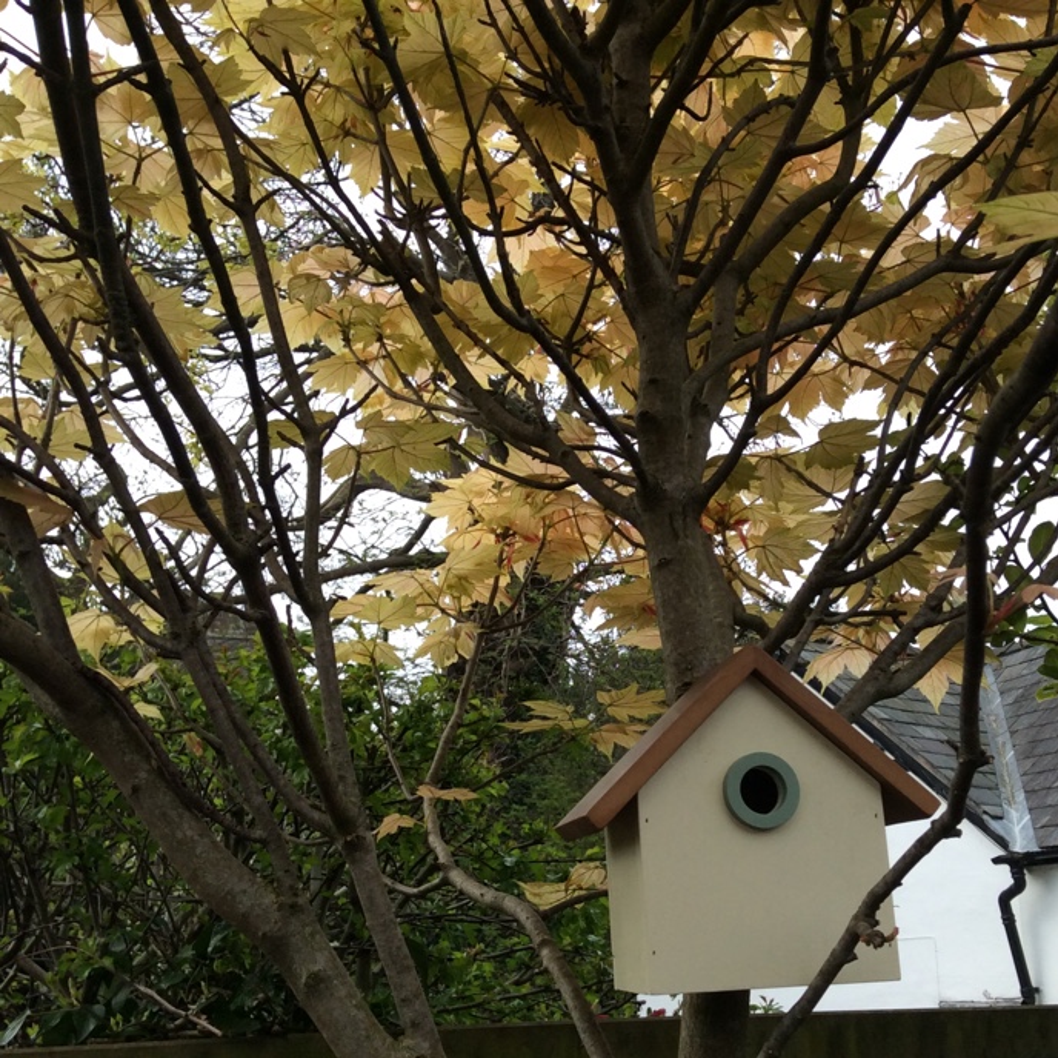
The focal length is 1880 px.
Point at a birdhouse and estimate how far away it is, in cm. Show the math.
Pixel: (746, 837)
Endpoints: (645, 991), (826, 705)
Size in pixels = √((826 − 645)² + (991 − 705)²) = 338 px
Real size ≈ 24.1 cm
Distance = focal length × real size / size in pixels = 1880 × 24.1 / 338 = 134.0 cm
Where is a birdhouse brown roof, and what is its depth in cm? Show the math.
Pixel: (709, 702)
Endpoints: (558, 825), (915, 778)
Size in pixels = √((915 − 558)² + (825 − 778)²) = 360 px
Real size ≈ 25.4 cm
Distance = focal length × real size / size in pixels = 1880 × 25.4 / 360 = 132.6 cm
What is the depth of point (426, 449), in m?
1.372
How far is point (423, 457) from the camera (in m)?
1.373
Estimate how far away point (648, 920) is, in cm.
131.8
